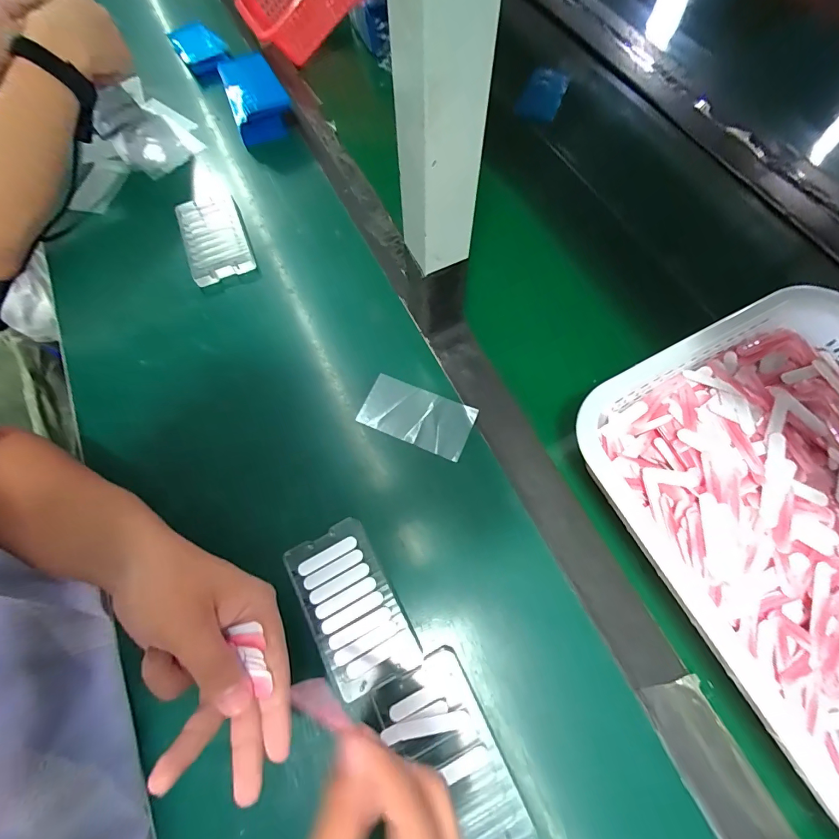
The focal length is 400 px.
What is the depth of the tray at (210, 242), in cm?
45.7
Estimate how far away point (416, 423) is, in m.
0.375
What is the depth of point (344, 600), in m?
0.310
